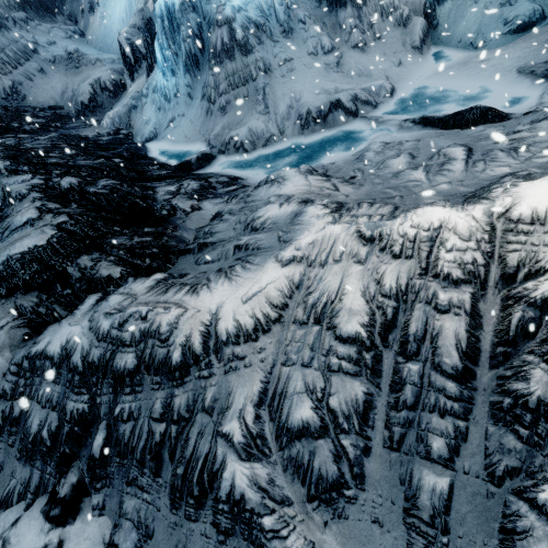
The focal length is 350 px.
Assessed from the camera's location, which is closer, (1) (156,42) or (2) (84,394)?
(2) (84,394)

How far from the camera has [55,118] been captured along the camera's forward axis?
1555 centimetres

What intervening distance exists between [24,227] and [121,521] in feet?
15.0

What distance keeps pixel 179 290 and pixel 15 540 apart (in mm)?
3100

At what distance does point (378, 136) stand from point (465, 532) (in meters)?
7.23

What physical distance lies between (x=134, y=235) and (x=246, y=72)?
6.42 m

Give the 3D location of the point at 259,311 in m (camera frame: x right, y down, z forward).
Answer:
(-0.16, 0.39, 3.65)

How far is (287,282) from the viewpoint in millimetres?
3804

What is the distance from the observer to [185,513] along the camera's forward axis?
3210 millimetres

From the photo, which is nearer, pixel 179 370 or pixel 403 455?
pixel 403 455

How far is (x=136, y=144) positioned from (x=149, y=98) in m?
1.98

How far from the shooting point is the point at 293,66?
983 cm

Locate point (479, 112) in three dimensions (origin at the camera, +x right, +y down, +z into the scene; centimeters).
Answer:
(386, -306, 680)

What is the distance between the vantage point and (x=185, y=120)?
11.5 meters

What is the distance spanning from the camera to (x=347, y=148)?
8144 millimetres

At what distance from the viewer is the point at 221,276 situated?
14.0 ft

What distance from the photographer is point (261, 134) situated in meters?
9.07

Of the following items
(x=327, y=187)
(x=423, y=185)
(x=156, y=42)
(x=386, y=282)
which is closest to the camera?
(x=386, y=282)

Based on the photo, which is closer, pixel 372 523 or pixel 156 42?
pixel 372 523

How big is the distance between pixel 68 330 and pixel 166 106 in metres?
10.4

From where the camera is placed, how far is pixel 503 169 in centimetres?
471

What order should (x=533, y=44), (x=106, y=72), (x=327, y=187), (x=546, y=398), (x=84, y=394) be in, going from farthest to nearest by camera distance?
1. (x=106, y=72)
2. (x=533, y=44)
3. (x=327, y=187)
4. (x=84, y=394)
5. (x=546, y=398)

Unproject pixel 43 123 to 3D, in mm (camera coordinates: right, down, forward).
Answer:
(-10160, -6629, 14727)
